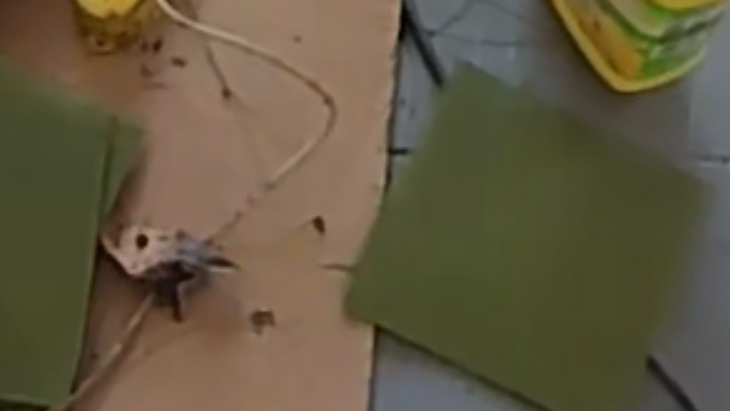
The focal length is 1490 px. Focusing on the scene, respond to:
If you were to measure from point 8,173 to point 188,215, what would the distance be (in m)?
0.113

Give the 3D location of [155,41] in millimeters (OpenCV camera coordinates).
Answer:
(-136, -106, 956)

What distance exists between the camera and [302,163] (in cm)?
92.4

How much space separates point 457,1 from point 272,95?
13.8cm

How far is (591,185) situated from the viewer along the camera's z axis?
93.0 centimetres

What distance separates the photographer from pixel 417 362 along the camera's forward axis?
899mm

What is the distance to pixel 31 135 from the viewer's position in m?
0.918

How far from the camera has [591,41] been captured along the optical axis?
0.898 meters

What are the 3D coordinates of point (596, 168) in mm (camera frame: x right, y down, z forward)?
(144, -24, 934)

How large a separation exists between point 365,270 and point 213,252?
0.306 ft

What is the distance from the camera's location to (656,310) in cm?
90.8

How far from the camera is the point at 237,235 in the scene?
2.992 ft

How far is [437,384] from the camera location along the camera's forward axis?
895 millimetres

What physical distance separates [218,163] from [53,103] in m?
0.111

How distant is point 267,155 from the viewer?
0.926 m

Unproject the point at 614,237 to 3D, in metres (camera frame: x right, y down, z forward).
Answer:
(0.152, 0.019, 0.920)
